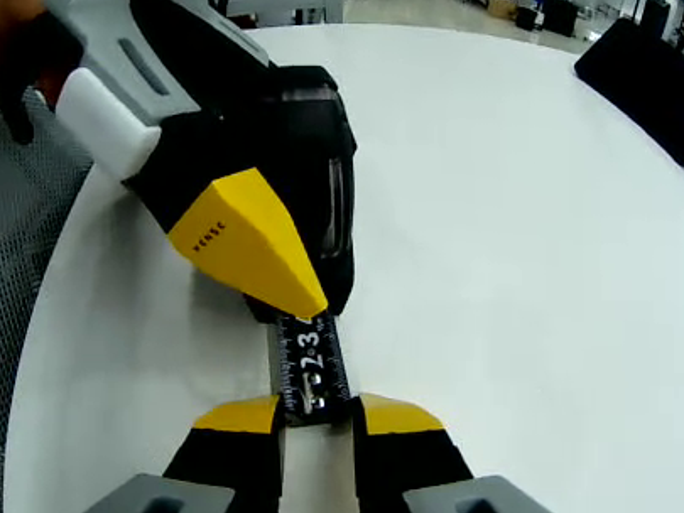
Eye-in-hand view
Question: Find any case. Give the pixel, then the depth in cm.
Answer: x=301, y=161, 11 cm

Question: what is distance of the spot at pixel x=445, y=53 to the camera
(Unit: cm) No need to be exact. Answer in a sentence.
Answer: That's 36 cm.

